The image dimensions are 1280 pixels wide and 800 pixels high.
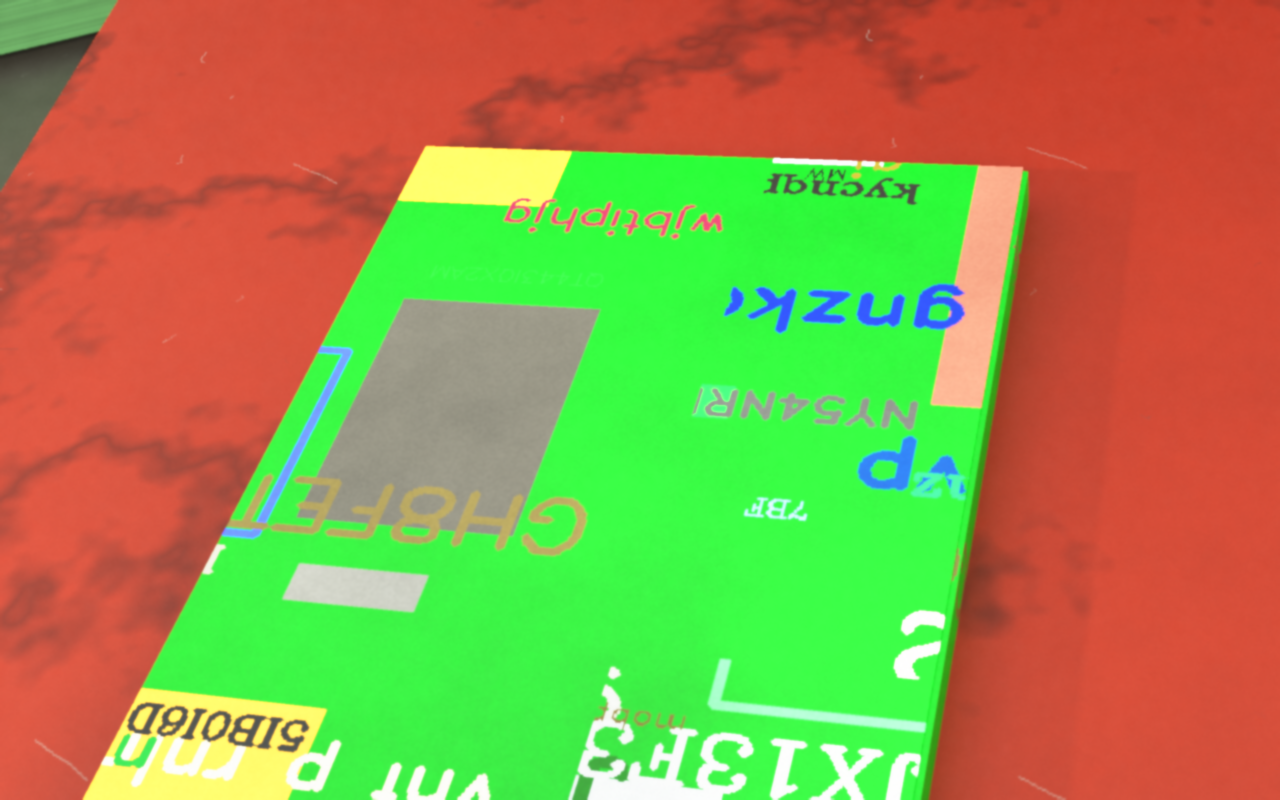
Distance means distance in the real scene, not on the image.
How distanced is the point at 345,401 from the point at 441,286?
0.117 ft

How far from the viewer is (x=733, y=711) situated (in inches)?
12.52

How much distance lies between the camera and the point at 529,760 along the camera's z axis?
1.037 feet

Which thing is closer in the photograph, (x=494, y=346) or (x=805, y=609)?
(x=805, y=609)

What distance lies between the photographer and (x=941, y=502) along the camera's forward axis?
0.34 meters

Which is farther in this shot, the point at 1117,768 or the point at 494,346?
the point at 494,346

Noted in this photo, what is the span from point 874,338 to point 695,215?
5.4 cm

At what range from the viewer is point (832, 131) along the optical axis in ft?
1.46

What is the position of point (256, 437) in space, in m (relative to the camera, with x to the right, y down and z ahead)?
(-0.075, 0.007, 0.396)

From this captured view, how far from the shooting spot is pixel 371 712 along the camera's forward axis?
32.8 centimetres

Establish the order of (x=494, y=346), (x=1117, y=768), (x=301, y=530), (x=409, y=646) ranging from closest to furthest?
1. (x=1117, y=768)
2. (x=409, y=646)
3. (x=301, y=530)
4. (x=494, y=346)

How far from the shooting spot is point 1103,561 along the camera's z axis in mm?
344

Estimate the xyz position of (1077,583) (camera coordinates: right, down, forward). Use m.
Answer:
(0.073, 0.031, 0.341)

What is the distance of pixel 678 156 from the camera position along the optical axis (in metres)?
0.43

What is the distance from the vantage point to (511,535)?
0.35 m

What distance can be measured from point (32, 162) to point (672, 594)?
0.22m

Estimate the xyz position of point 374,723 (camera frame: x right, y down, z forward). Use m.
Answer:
(-0.043, 0.052, 0.326)

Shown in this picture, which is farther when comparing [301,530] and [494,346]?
[494,346]

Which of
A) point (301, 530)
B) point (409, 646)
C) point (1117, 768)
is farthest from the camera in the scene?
point (301, 530)

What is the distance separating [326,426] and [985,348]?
0.12 m

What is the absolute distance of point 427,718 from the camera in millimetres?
325

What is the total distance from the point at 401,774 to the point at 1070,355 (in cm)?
15.1
